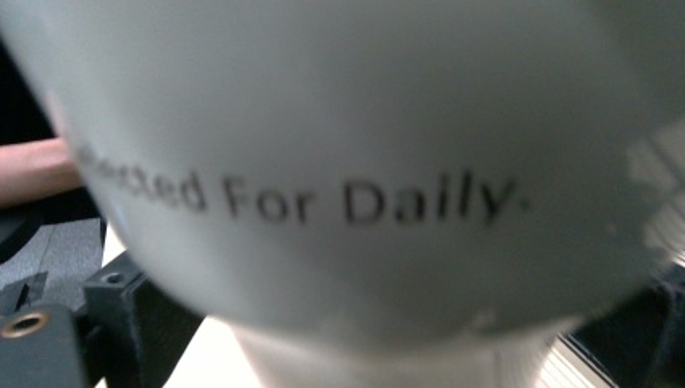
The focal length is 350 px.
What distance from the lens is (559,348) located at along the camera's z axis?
7.16 inches

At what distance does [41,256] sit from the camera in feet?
4.382

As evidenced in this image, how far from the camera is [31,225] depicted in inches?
13.48

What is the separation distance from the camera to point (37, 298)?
1.166 meters

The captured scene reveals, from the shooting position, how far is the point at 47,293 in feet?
3.885

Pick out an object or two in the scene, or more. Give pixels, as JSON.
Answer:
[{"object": "cup", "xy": [356, 160]}]

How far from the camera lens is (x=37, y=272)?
1.266 metres

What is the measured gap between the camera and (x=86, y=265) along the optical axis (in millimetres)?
1278

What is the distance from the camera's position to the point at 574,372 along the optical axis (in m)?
0.170

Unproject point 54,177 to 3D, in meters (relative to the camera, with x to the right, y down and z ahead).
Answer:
(-0.285, -0.017, 0.345)
